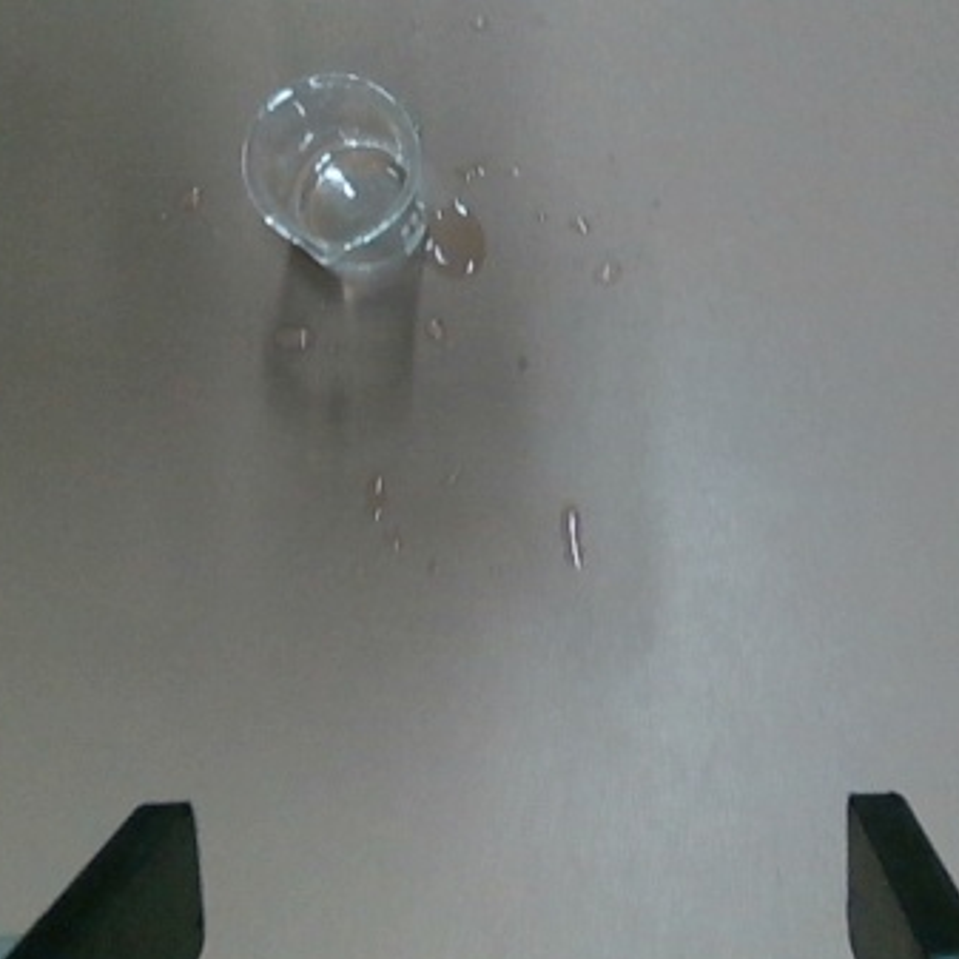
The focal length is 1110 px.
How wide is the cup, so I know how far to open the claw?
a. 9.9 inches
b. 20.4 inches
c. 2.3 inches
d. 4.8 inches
c
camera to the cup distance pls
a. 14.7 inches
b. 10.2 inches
a
